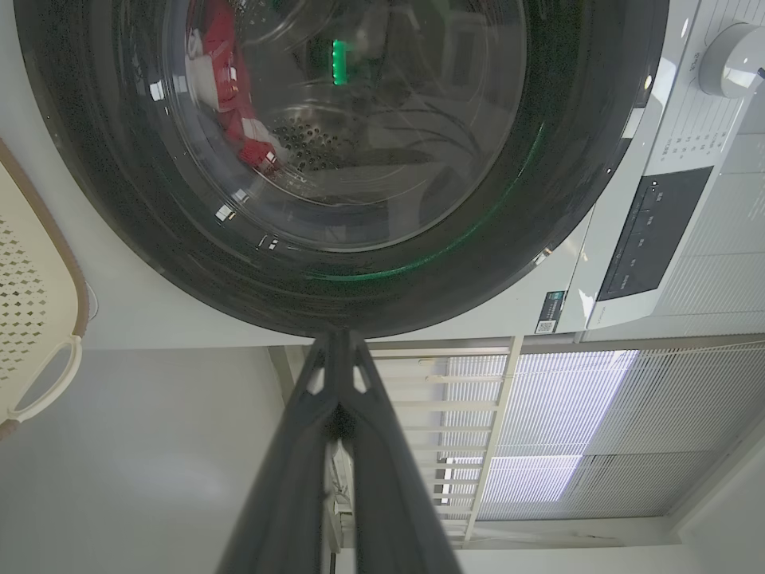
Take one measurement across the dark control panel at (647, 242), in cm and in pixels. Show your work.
True span ≈ 15.2 cm
Opposite edges: (624, 297), (678, 171)
Span in the image = √((678 - 624)² + (297 - 171)²) = 137 px
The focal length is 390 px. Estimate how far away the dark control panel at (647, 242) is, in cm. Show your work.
Depth = focal length · true span / span in the image = 390 · 15.2 / 137 = 43.3 cm
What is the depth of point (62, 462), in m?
0.56
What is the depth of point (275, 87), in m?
0.40
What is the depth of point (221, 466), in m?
1.06
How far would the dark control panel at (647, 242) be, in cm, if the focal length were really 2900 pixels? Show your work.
Depth = focal length · true span / span in the image = 2900 · 15.2 / 137 = 321.8 cm
